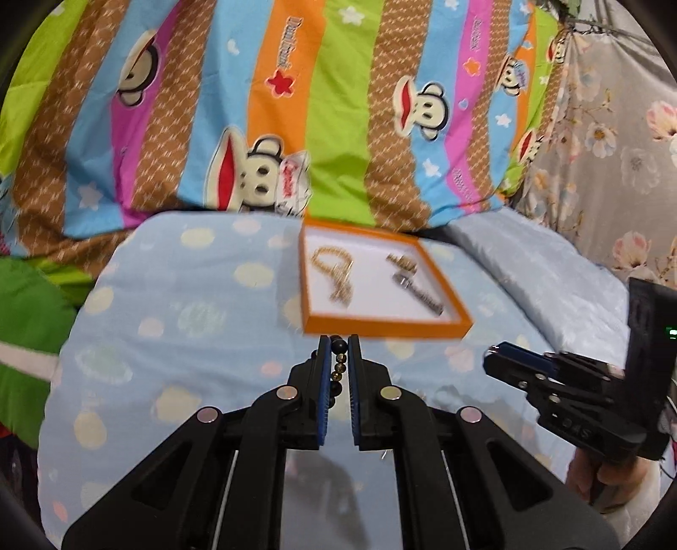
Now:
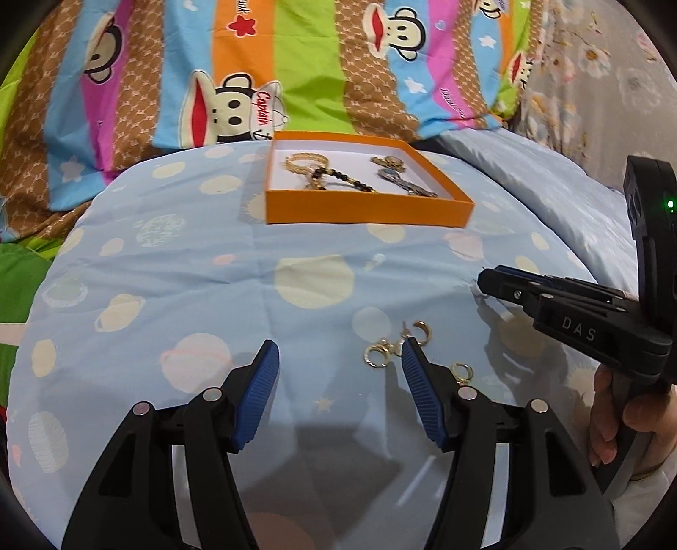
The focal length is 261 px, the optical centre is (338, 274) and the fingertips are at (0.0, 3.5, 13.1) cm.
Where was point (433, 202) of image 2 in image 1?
[440, 325]
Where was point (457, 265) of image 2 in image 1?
[453, 379]
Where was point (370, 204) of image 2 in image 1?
[392, 328]
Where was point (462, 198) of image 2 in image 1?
[464, 316]
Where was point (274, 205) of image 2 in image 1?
[314, 323]
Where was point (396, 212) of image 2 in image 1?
[410, 331]
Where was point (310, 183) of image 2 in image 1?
[338, 290]
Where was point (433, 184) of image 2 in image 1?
[440, 293]
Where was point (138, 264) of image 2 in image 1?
[184, 357]
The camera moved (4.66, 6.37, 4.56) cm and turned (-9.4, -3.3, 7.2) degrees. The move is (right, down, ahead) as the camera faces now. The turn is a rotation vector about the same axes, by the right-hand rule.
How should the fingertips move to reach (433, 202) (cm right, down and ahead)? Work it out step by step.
In image 1: (440, 325)
Lens distortion: too large to triangulate
Depth ≈ 22.7 cm
Right of the camera ≈ 9.0 cm
Down from the camera ≈ -6.8 cm
From the fingertips = (right, down, depth) − fingertips = (9.0, -6.8, 22.7) − (0.0, 3.5, 13.1) = (9.0, -10.3, 9.6) cm
Between the fingers? no
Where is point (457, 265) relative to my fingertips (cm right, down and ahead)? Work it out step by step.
In image 1: (453, 379)
Lens distortion: too large to triangulate
Depth ≈ 20.9 cm
Right of the camera ≈ 10.3 cm
Down from the camera ≈ -0.8 cm
From the fingertips = (right, down, depth) − fingertips = (10.3, -0.8, 20.9) − (0.0, 3.5, 13.1) = (10.3, -4.3, 7.8) cm
Between the fingers? no
